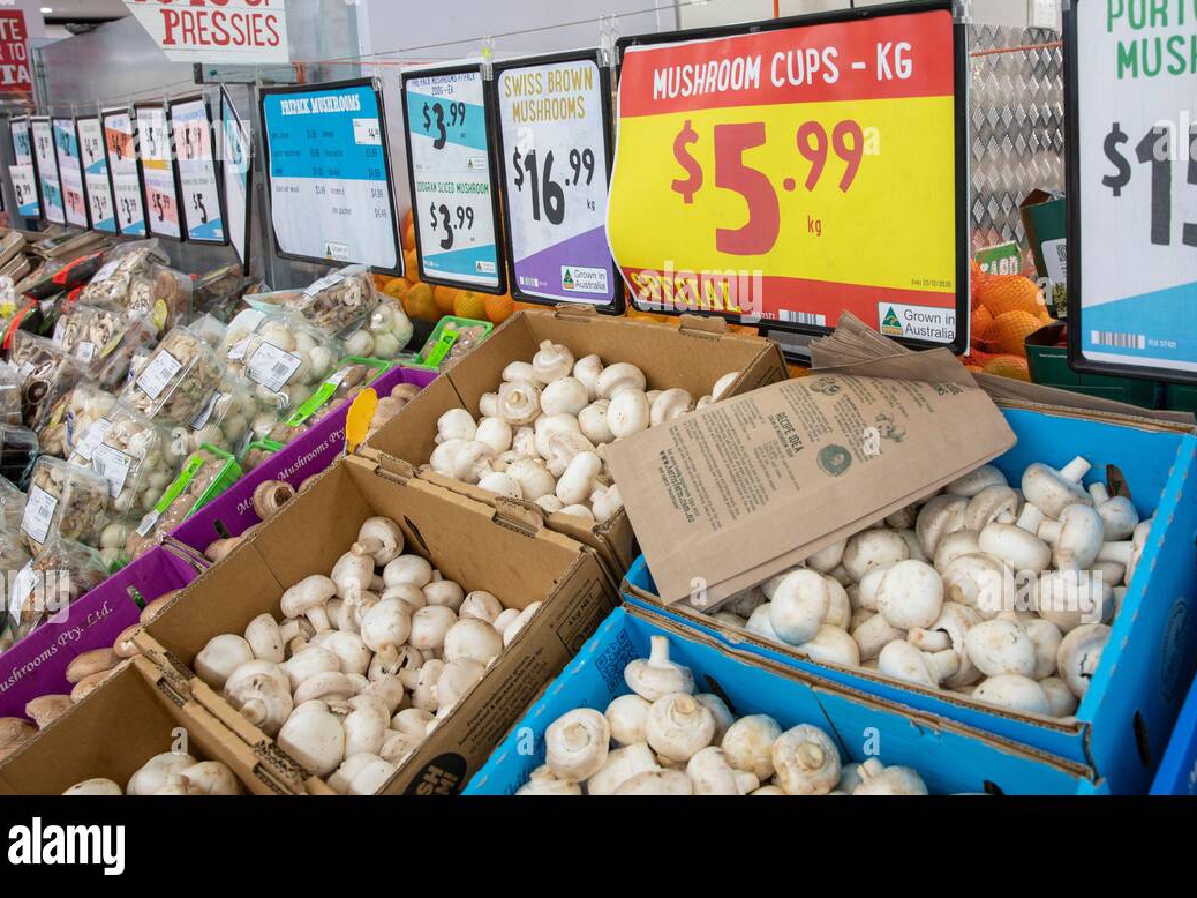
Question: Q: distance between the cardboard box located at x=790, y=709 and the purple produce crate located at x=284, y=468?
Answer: 68.0 centimeters

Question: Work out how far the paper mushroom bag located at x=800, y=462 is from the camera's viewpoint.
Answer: 81.5 centimeters

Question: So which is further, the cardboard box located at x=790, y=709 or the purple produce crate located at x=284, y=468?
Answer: the purple produce crate

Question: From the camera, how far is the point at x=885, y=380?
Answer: 86.8 centimeters

